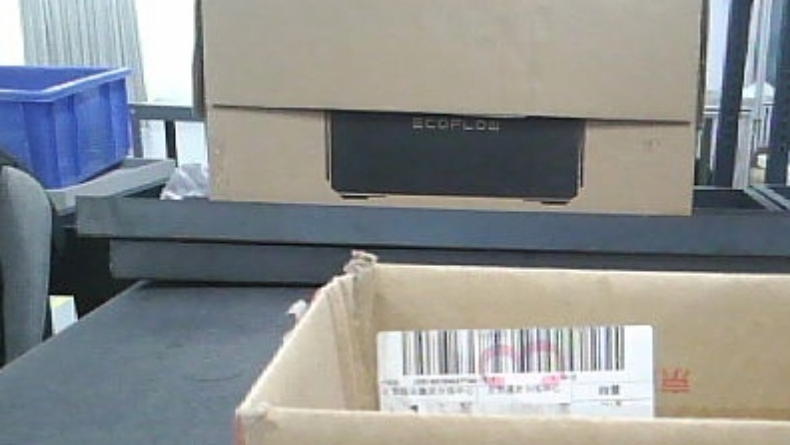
Which direction, left or right, would a camera pan that heads away from the blue plastic bin @ (20, 110)?
=> Right
Should a planner that only sees the right half of the picture be able to grasp the blue plastic bin @ (20, 110)?
=> No
